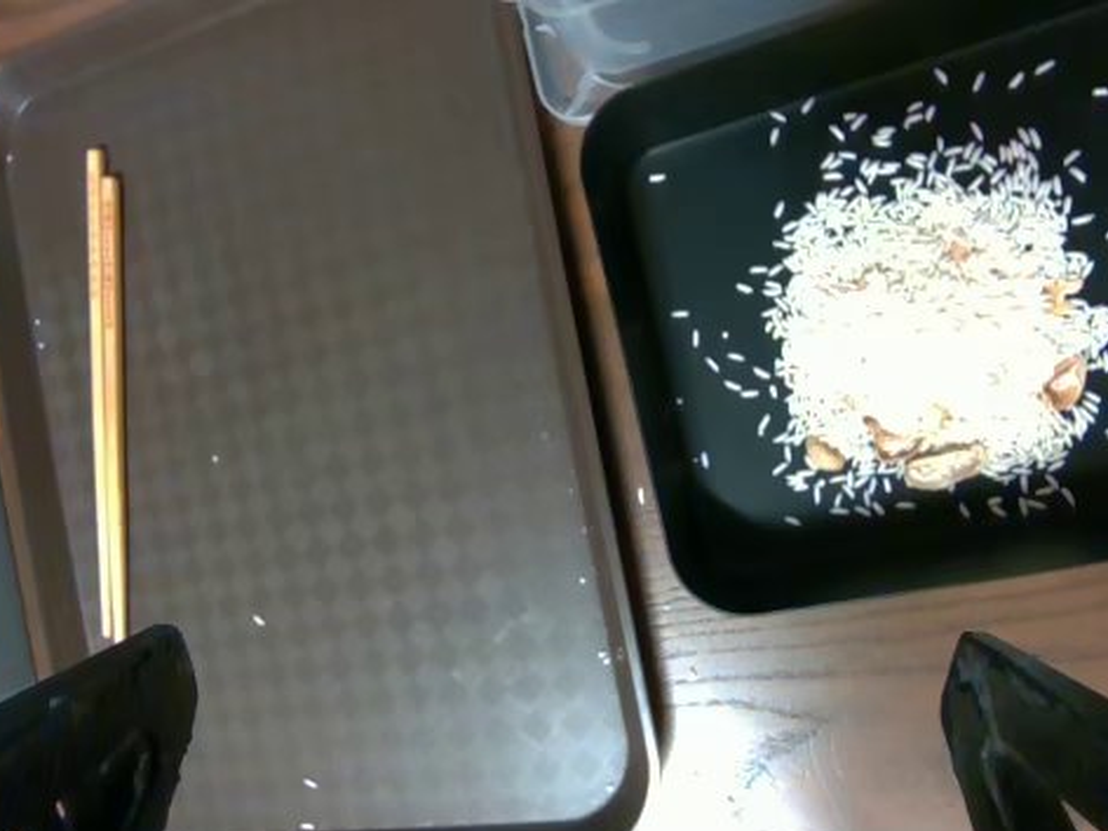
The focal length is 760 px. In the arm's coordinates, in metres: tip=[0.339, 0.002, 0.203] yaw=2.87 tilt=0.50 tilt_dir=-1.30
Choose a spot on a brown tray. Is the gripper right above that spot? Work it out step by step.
Brown tray: pixel (374, 552)
Where the gripper would land: (707, 506)
Offset right in the image: about -0.146 m
Offset up in the image: about -0.026 m
Image right, in the arm's axes = (cos(yaw), sin(yaw)) = (cos(2.87), sin(2.87)) = (-0.963, 0.268)
Image up, in the arm's axes = (-sin(yaw), cos(yaw)) = (-0.268, -0.963)
Move = offset right * image right + offset up * image up = -0.146 * (-0.963, 0.268) + (-0.026) * (-0.268, -0.963) = (0.148, -0.014) m
Goal = tip + move = (0.339, 0.002) + (0.148, -0.014) = (0.487, -0.012) m
Distance to move = sqrt(0.148^2 + (-0.014)^2) = 0.149 m
Lined up (within 0.02 m)? 0.149 >= 0.02, so no
